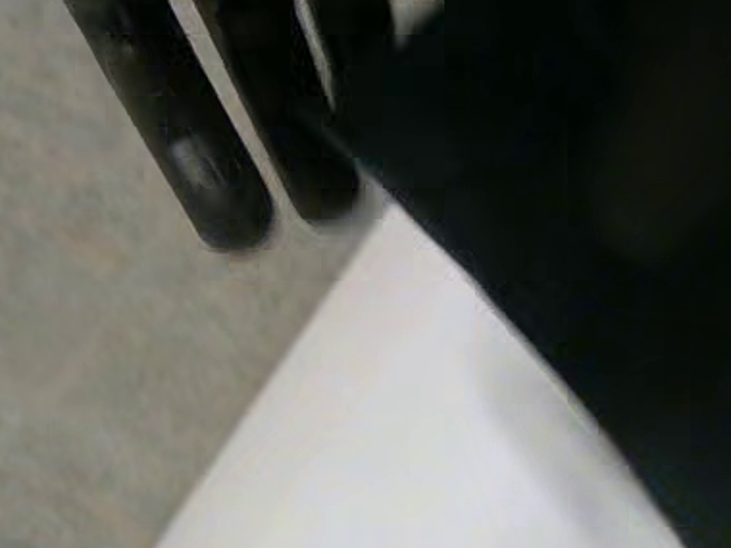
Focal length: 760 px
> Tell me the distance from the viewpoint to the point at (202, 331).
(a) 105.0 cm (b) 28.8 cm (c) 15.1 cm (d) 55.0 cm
(d) 55.0 cm
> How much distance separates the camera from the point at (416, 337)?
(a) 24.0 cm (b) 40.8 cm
(b) 40.8 cm
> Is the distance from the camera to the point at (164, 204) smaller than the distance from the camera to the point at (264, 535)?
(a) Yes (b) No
(b) No
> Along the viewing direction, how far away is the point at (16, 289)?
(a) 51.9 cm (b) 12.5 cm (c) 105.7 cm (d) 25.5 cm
(a) 51.9 cm
